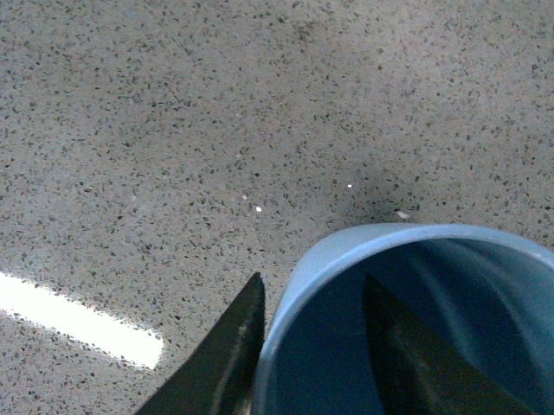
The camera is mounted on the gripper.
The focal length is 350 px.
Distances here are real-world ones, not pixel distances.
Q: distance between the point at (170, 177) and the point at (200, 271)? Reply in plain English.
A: I get 2.0 in.
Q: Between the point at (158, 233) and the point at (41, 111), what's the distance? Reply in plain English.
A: ~3.6 in
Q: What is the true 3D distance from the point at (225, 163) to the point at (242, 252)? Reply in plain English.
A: Close to 1.8 in.
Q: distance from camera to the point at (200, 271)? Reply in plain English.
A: Somewhere near 6.8 in.
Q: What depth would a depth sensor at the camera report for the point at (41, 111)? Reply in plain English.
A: Looks like 7.0 in.
